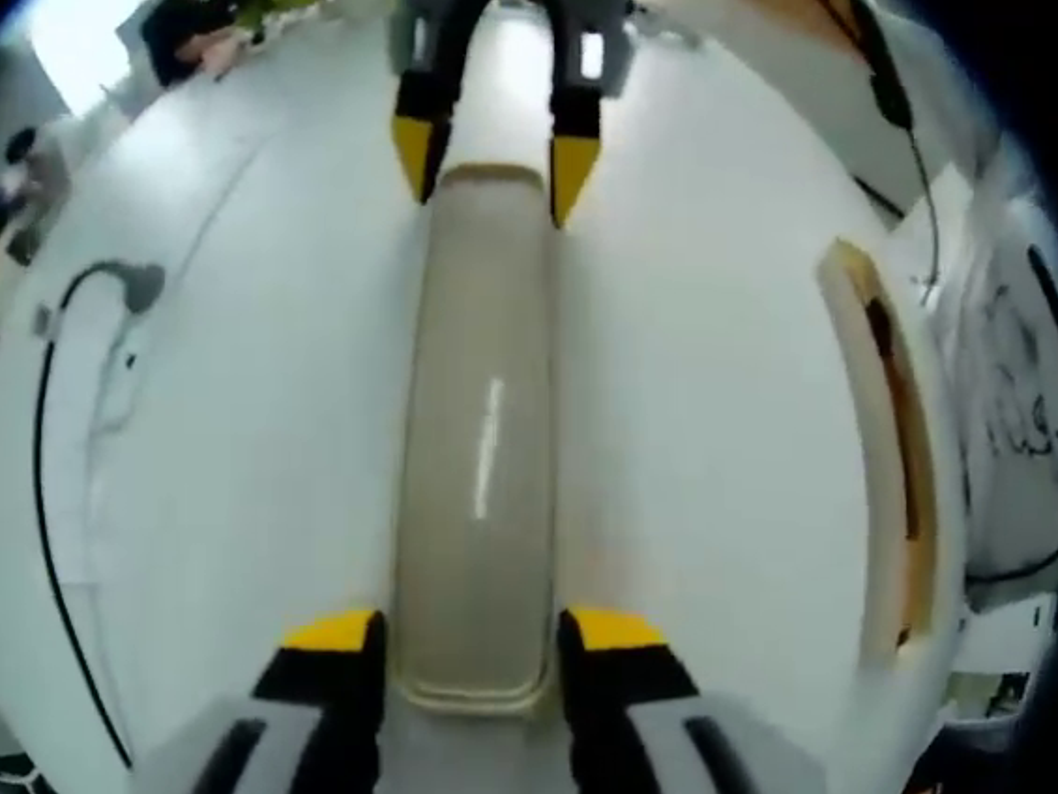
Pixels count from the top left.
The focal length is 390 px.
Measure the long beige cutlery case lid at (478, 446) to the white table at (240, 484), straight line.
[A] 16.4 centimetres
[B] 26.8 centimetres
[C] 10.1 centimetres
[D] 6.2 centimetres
[C]
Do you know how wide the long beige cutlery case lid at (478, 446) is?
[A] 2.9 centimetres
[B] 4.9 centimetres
[B]
